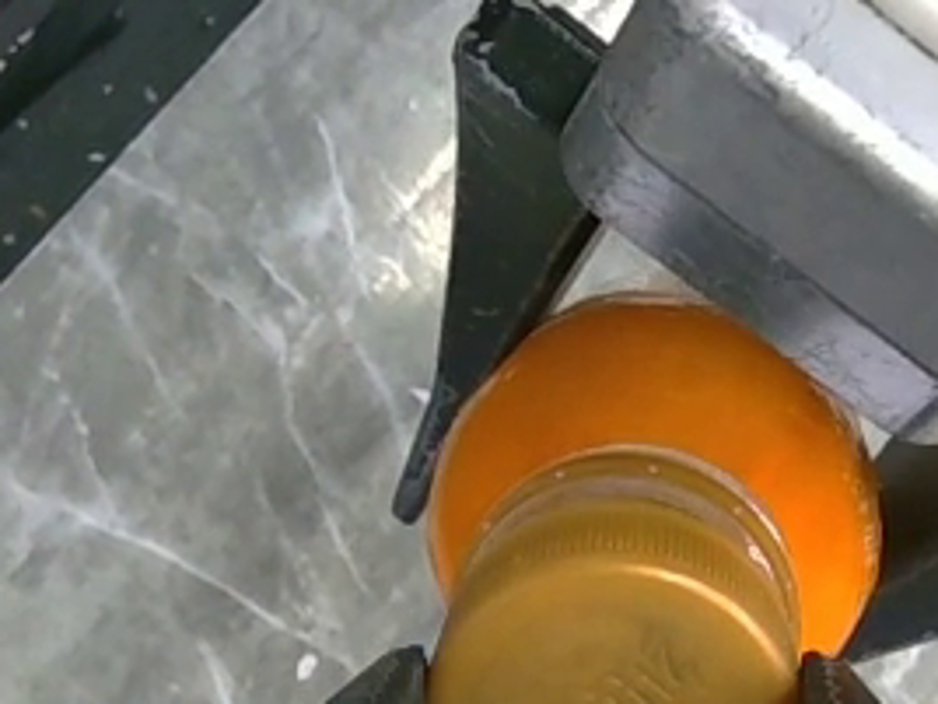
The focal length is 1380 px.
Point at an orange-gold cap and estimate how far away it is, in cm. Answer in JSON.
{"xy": [614, 674], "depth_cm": 13.4}
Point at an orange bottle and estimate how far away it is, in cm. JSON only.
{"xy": [652, 499], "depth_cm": 14.3}
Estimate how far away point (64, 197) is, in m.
0.37
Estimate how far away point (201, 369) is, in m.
0.39
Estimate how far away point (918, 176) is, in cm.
9.4
